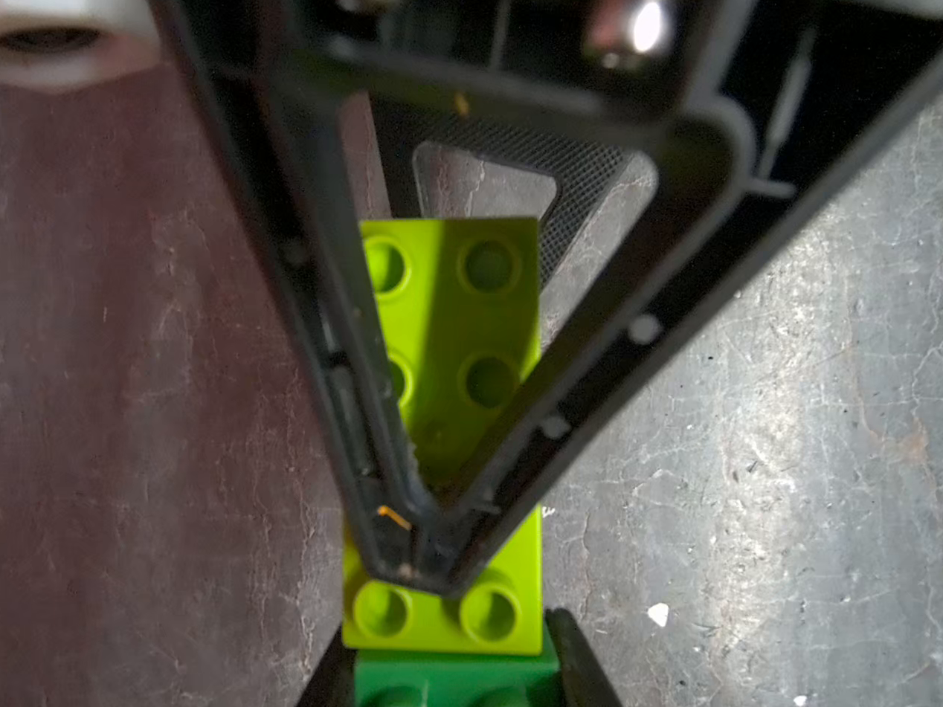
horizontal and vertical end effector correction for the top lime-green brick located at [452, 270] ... 0 mm left, then 61 mm up
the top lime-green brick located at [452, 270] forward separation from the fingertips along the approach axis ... 20 mm
